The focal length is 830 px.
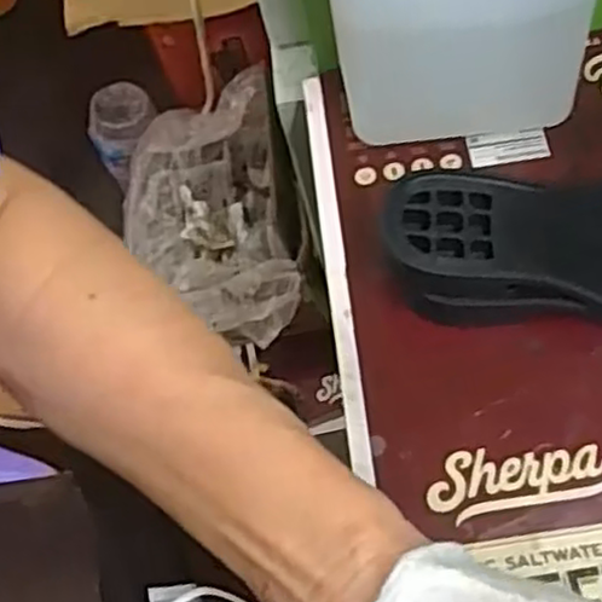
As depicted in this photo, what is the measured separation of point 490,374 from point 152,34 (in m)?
1.024

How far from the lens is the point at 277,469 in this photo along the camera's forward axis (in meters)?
0.264

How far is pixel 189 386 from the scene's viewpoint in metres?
0.279

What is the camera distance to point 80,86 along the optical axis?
4.429ft

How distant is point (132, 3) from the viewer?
3.773ft

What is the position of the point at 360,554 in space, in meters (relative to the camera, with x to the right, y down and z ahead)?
(0.018, 0.073, 0.242)

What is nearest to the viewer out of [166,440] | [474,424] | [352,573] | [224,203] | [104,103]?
[352,573]

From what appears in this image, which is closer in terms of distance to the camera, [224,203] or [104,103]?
[224,203]

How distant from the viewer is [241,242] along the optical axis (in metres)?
1.229

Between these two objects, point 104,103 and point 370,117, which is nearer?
point 370,117

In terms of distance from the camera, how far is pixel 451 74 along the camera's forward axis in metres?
0.426

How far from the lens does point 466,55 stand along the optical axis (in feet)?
1.345

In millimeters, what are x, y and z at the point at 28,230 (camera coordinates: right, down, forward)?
(-97, -25, 307)

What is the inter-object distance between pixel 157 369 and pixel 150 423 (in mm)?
18

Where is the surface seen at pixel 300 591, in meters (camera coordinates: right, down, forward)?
(0.000, 0.086, 0.248)

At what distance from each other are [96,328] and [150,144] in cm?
95.1

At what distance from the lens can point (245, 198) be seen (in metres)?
1.243

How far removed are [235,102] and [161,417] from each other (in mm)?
978

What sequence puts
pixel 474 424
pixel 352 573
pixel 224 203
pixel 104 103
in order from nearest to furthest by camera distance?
pixel 352 573 → pixel 474 424 → pixel 224 203 → pixel 104 103

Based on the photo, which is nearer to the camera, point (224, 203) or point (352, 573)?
point (352, 573)

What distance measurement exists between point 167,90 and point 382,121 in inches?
37.41

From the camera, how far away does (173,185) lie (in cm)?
119.4

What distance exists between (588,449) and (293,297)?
0.715 m
